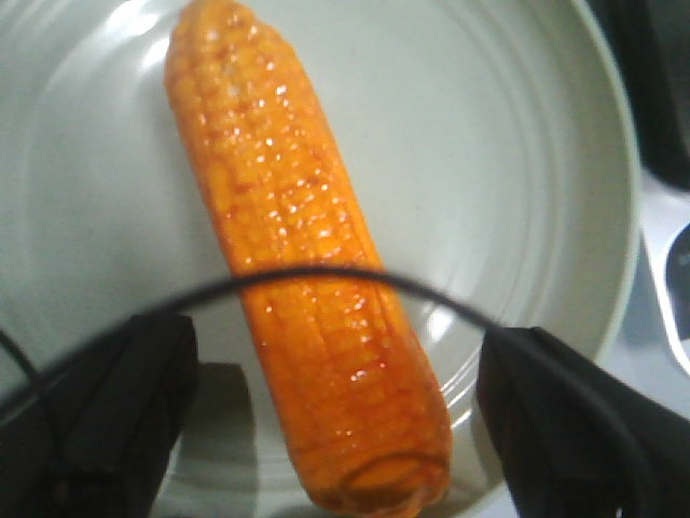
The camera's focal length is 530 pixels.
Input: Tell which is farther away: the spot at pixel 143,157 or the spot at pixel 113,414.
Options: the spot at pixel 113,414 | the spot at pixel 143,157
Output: the spot at pixel 143,157
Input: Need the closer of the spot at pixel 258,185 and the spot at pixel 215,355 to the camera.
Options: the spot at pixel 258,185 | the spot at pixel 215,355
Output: the spot at pixel 258,185
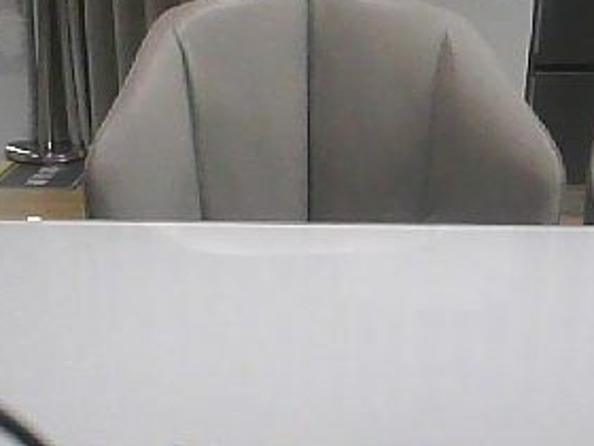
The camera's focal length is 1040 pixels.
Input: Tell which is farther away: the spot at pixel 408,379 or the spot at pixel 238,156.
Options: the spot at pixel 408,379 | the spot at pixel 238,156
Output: the spot at pixel 238,156
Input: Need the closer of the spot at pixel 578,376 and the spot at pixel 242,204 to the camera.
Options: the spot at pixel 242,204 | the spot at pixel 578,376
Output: the spot at pixel 578,376
